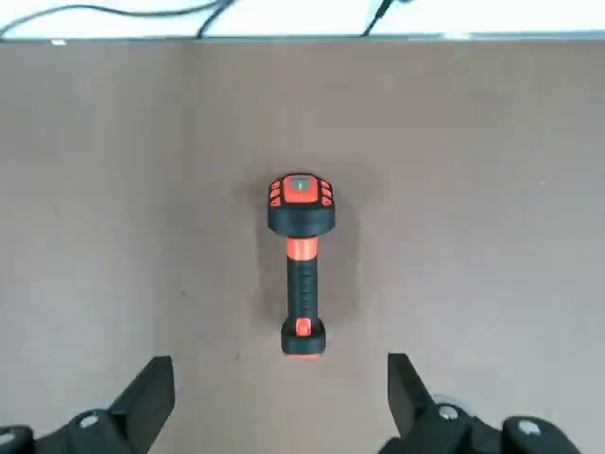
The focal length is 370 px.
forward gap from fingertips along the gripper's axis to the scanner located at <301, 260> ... 222 millimetres
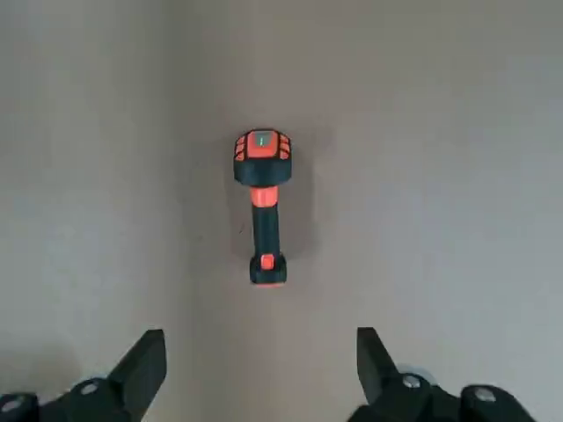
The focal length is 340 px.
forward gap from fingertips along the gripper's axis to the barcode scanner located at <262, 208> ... 251 millimetres
